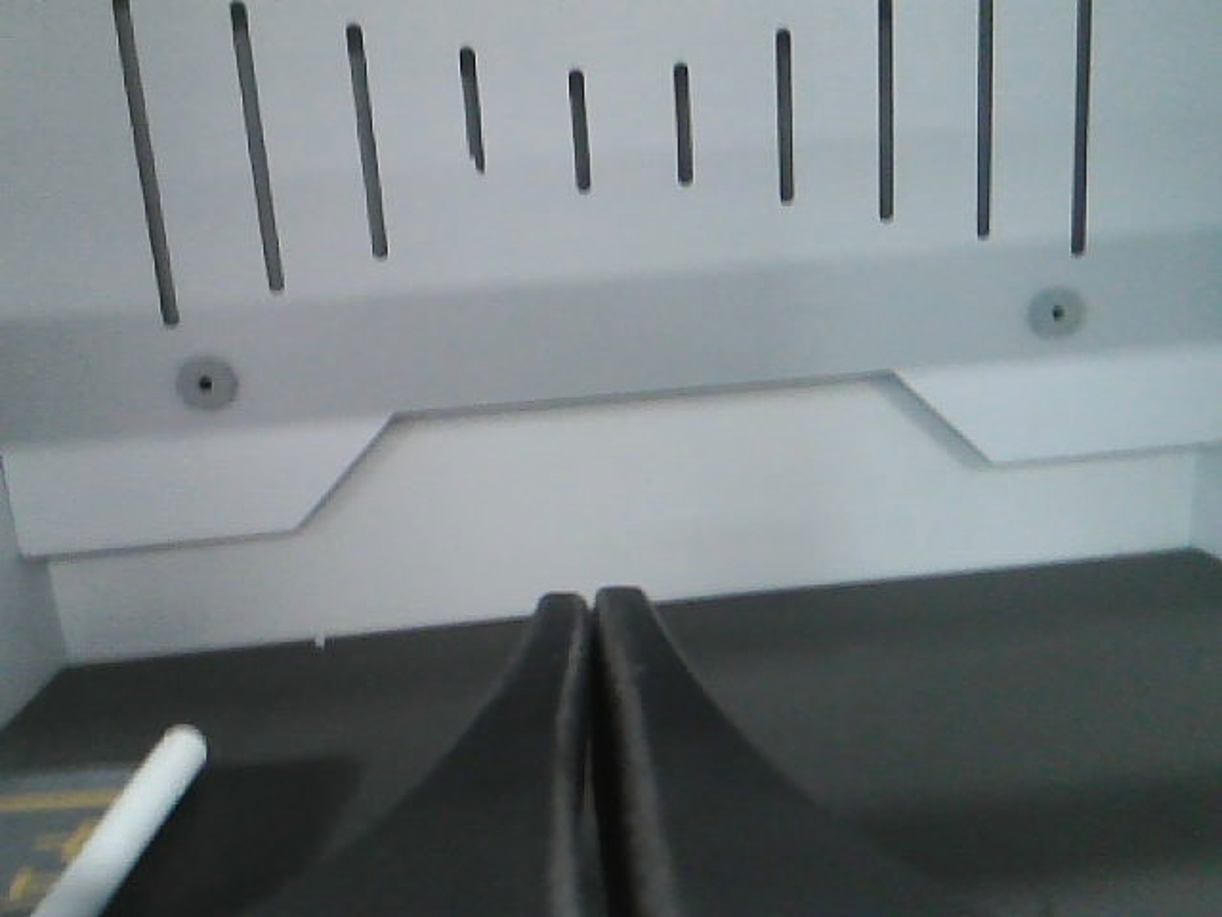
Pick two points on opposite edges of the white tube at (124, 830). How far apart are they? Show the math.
Actual size ~ 3.3 cm
Edge pixels: (105, 816), (145, 845)
Apparent size = sqrt((145 - 105)**2 + (845 - 816)**2) = 49 px
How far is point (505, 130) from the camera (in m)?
0.880
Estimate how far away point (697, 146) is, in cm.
90.1
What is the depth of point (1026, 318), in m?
0.964
